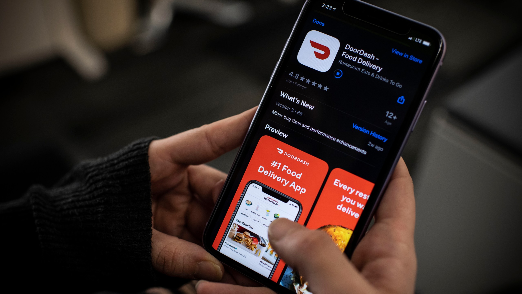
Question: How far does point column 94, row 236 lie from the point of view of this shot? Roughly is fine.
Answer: 22 centimetres.

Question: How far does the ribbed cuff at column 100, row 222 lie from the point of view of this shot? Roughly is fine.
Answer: 22 centimetres.

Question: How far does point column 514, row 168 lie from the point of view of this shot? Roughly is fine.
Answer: 28 centimetres.

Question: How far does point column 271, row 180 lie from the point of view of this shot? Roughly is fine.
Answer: 22 centimetres.

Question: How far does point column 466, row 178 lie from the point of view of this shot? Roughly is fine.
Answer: 32 centimetres.

